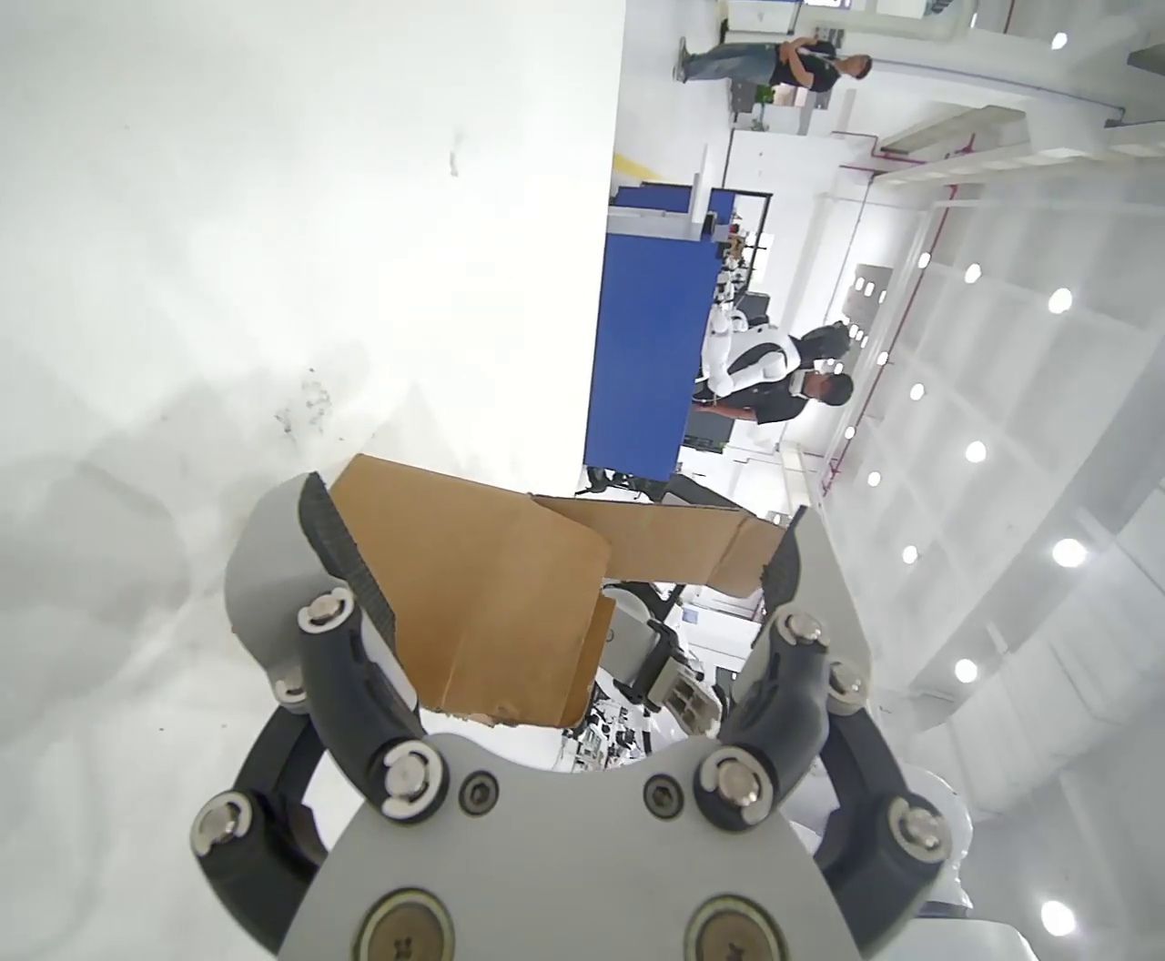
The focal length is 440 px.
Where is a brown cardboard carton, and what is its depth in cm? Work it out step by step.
Location: (491, 579)
Edges: (526, 723), (558, 497)
Size in pixels = √((558 − 526)² + (723 − 497)²) = 228 px
Actual size ≈ 8.5 cm
Distance = focal length × actual size / size in pixels = 440 × 8.5 / 228 = 16.4 cm
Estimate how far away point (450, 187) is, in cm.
19.8
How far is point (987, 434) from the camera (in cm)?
454.1
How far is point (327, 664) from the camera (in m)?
0.068
